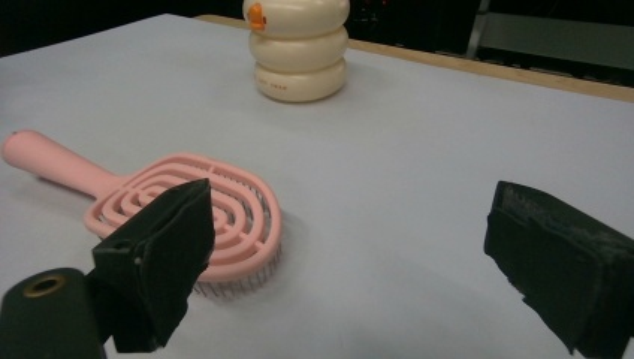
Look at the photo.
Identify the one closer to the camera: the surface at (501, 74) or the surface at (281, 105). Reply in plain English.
Out of the surface at (501, 74) and the surface at (281, 105), closest to the camera is the surface at (281, 105).
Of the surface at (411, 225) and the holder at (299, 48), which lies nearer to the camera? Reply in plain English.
Of the surface at (411, 225) and the holder at (299, 48), the one in front from the camera's view is the surface at (411, 225).
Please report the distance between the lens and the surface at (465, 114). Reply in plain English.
The z-distance from the camera to the surface at (465, 114) is 31.4 centimeters.
